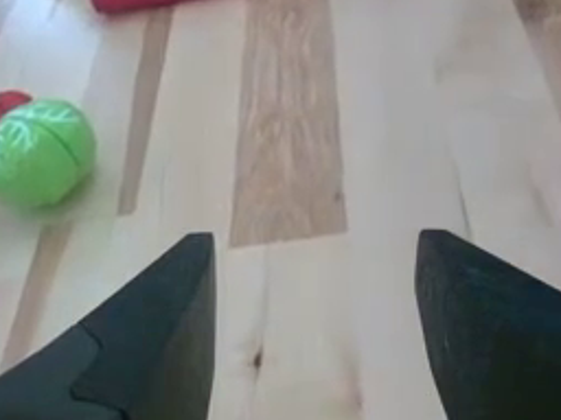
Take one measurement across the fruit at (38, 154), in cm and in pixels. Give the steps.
True size: about 4.2 cm
Edge pixels: (3, 119), (73, 189)
Size in pixels = sqrt((73 - 3)^2 + (189 - 119)^2) = 99 px
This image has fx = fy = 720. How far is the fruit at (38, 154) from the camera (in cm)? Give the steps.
Depth = focal length * true size / size in pixels = 720 * 4.2 / 99 = 30.5 cm
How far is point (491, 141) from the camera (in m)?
0.281
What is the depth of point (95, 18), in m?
0.430
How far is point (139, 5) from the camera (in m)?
0.420
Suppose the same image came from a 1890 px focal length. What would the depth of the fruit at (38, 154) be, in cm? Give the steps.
Depth = focal length * true size / size in pixels = 1890 * 4.2 / 99 = 80.2 cm
